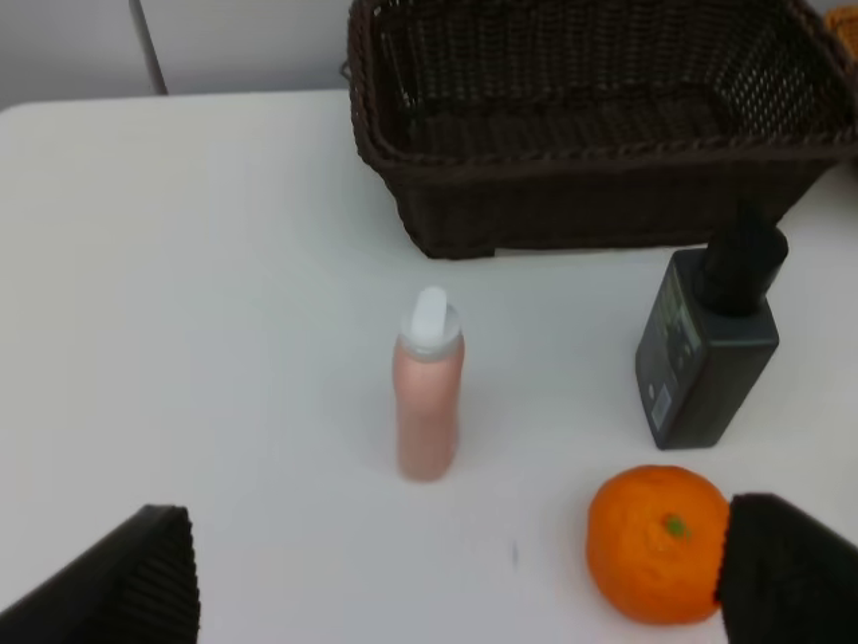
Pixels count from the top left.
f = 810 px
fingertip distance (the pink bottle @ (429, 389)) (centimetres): 23
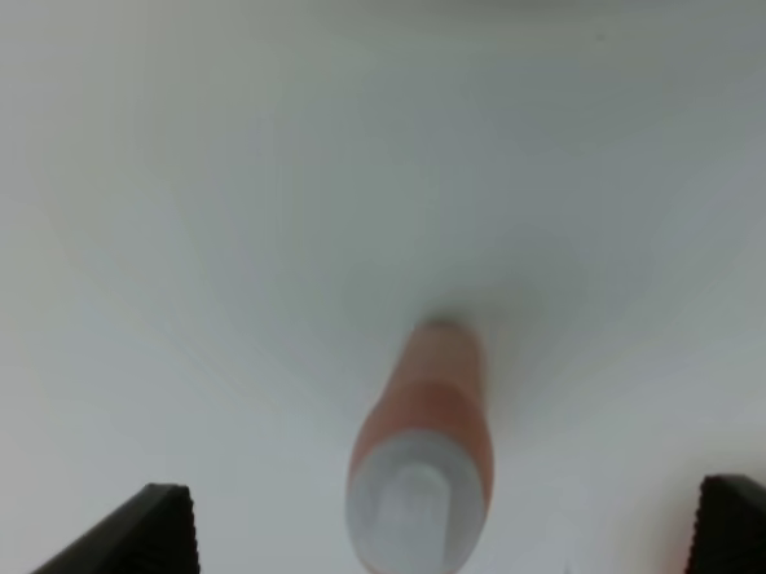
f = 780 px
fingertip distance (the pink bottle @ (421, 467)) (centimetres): 4
